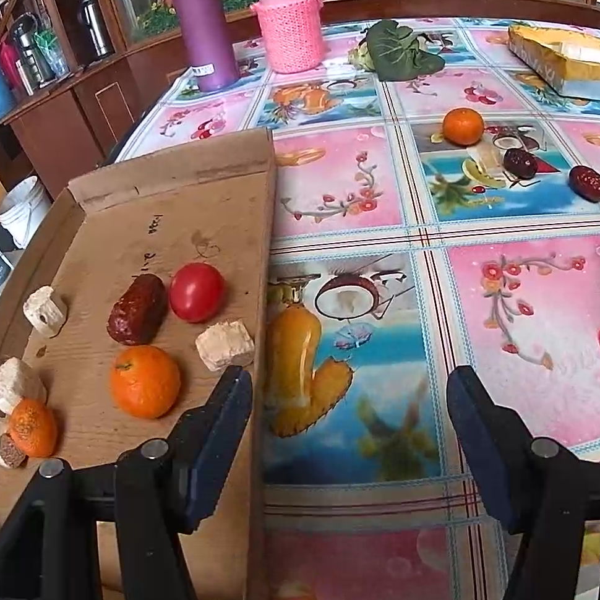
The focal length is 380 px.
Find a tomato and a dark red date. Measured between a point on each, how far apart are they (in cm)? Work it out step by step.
Tomato: pixel (196, 292), depth ≈ 18.4 cm
Dark red date: pixel (137, 307), depth ≈ 17.9 cm
Difference across the image ≈ 3.5 cm
Depth difference = 18.4 − 17.9 = 0.5 cm
Distance = √(difference across the image² + depth difference²) = √(3.5² + 0.5²) = 3.5 cm
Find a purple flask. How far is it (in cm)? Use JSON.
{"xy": [201, 23], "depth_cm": 38.4}
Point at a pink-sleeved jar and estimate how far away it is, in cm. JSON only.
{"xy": [287, 13], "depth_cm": 38.1}
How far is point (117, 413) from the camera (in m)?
0.16
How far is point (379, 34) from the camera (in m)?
0.37
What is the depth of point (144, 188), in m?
0.29
